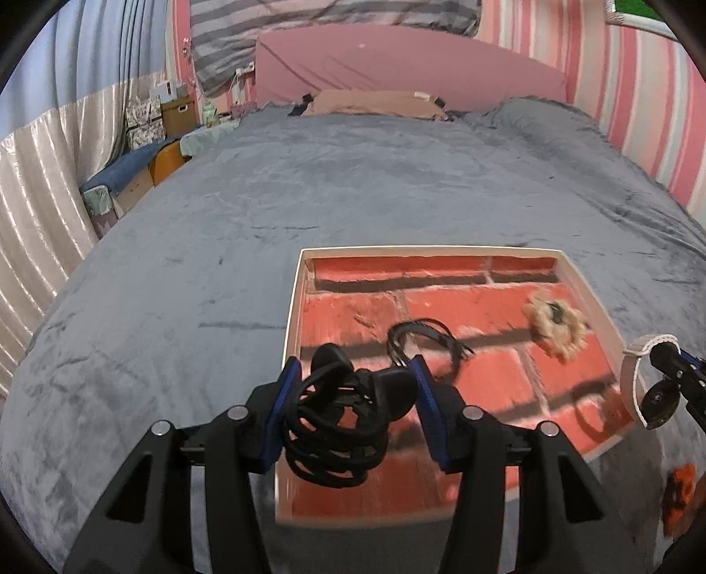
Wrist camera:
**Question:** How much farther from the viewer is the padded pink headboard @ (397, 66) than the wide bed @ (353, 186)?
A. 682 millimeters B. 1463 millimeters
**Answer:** A.

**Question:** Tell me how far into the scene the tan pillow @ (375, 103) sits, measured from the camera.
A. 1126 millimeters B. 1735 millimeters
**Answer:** A.

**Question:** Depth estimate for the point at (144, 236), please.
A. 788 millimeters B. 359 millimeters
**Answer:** B.

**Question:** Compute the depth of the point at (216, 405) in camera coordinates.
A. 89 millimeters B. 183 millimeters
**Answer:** B.

